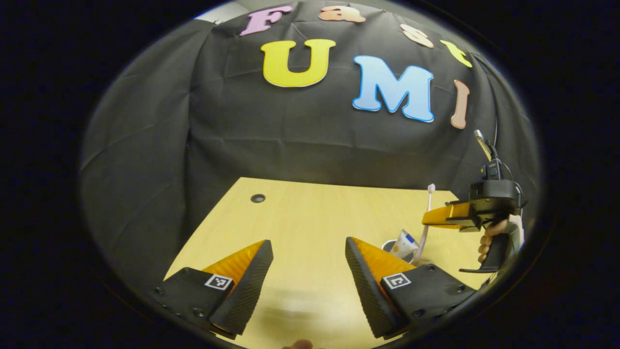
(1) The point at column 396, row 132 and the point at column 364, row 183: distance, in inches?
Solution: 13.3 in
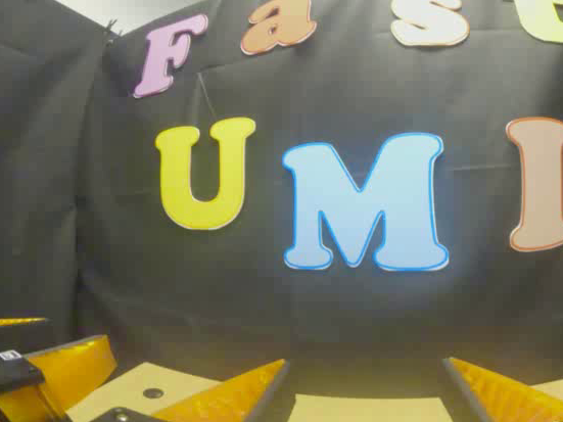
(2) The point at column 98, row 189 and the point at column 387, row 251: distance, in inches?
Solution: 35.4 in
